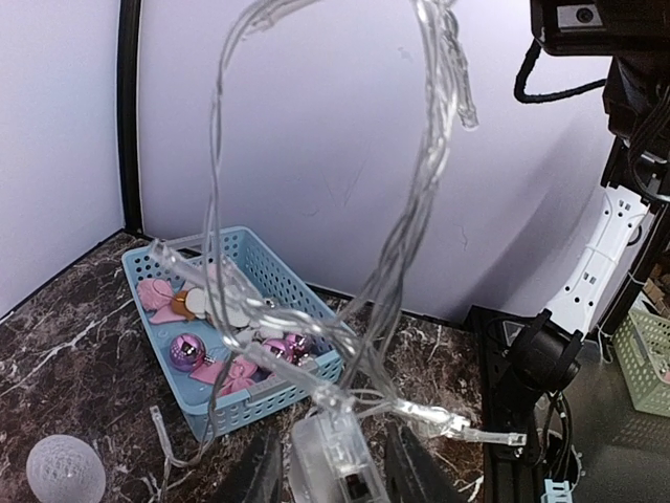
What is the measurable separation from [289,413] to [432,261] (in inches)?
14.09

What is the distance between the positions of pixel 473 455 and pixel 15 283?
2.385 feet

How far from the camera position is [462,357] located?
504mm

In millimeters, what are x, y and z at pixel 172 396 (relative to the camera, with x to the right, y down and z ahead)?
(-183, 170, 376)

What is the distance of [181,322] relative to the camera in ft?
1.56

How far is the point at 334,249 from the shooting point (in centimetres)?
64.3

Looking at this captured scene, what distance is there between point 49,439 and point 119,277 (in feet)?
1.04

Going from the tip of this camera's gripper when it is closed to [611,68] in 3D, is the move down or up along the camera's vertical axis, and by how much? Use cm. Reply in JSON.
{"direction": "up", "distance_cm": 17.4}

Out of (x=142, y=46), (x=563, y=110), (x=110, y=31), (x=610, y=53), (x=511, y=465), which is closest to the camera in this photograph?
(x=610, y=53)

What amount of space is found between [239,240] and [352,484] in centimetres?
52.0

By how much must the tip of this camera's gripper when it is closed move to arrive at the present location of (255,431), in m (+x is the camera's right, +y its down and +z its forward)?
(-0.081, 0.144, 0.269)

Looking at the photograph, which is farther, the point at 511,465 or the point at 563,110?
the point at 563,110

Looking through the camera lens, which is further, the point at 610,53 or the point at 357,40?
the point at 357,40

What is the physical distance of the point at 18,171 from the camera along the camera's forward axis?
404 mm

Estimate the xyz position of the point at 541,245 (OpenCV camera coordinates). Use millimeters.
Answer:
(369, -12, 538)

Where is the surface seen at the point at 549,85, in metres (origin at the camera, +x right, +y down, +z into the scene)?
(0.329, -0.247, 0.419)

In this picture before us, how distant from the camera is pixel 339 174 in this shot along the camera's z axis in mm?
574

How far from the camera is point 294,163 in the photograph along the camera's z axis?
0.58 meters

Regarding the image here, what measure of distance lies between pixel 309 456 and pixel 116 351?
0.43 metres

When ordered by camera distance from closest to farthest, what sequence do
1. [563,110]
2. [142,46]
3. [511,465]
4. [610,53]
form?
[610,53] → [511,465] → [563,110] → [142,46]

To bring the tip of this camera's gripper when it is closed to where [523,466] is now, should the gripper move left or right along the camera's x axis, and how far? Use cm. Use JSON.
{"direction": "right", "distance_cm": 24.1}

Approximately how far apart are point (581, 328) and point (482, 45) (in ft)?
1.31

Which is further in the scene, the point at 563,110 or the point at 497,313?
the point at 497,313

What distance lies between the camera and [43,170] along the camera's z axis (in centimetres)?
45.5

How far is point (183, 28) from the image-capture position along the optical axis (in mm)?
511

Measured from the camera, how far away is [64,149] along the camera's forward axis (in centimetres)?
48.8

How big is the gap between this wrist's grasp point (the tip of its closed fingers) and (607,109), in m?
0.25
